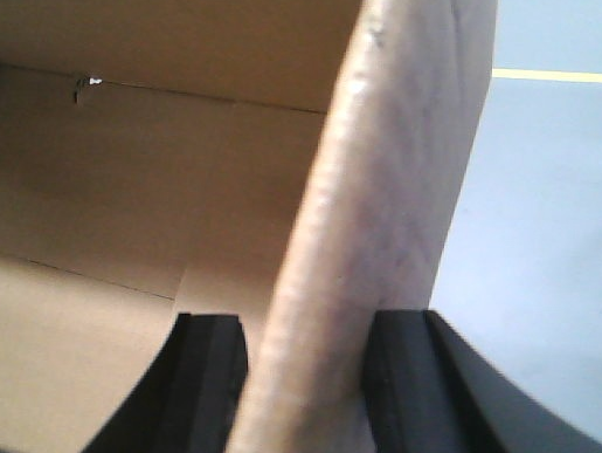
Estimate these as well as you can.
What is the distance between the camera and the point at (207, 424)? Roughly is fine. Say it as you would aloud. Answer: Eighty-two millimetres.
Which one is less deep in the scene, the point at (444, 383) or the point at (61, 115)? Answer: The point at (444, 383).
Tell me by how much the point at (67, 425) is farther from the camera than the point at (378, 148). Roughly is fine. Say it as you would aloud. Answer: Two hundred fifty-six millimetres.
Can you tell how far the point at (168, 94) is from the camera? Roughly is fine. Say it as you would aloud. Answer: Three hundred seventy-six millimetres.
